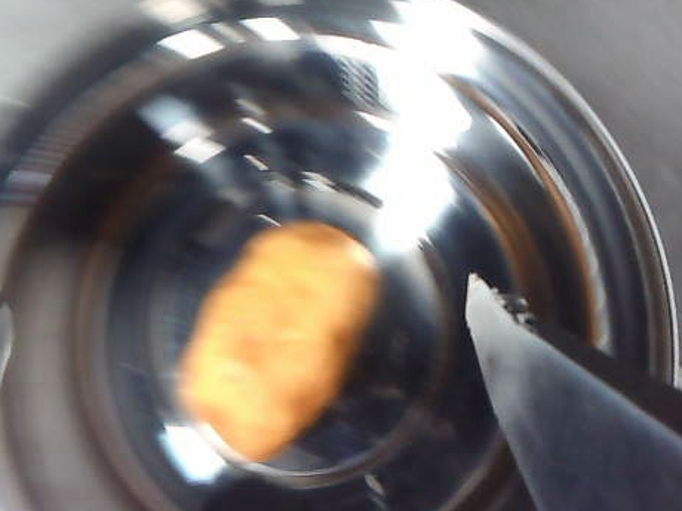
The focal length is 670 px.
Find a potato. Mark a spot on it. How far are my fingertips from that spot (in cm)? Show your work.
Where the fingertips would meet: pixel (245, 307), depth ≈ 13.4 cm
Potato: pixel (279, 336), depth ≈ 23.7 cm
Ahead = object depth - fingertip depth = 23.7 - 13.4 = 10.3 cm
Right of the fingertips ≈ 1.2 cm
Down from the fingertips ≈ 3.0 cm
Straight-line distance = √(ahead² + right² + down²) = √(10.3² + 1.2² + 3.0²) = 10.8 cm
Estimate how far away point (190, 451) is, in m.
0.286
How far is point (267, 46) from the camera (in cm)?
25.0
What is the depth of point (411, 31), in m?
0.227
